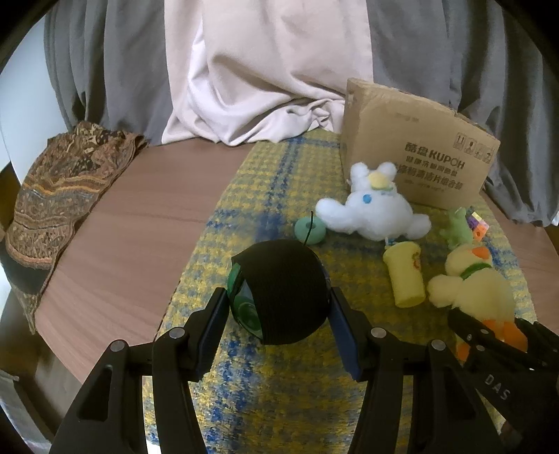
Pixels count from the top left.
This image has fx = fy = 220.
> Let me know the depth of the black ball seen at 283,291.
The camera is separated from the black ball seen at 283,291 by 9.7 centimetres.
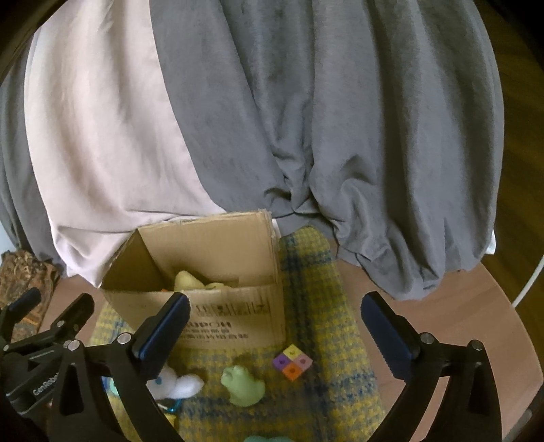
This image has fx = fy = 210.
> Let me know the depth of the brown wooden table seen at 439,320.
The camera is separated from the brown wooden table seen at 439,320 by 27.0 centimetres.
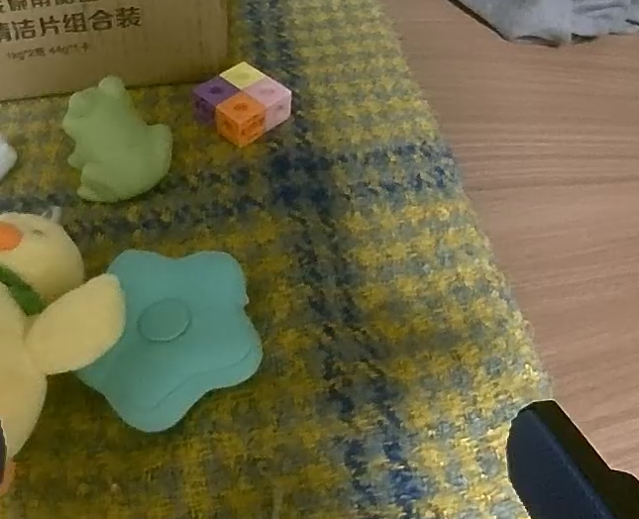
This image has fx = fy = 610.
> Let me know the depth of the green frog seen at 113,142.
The camera is separated from the green frog seen at 113,142 by 28.3 centimetres.
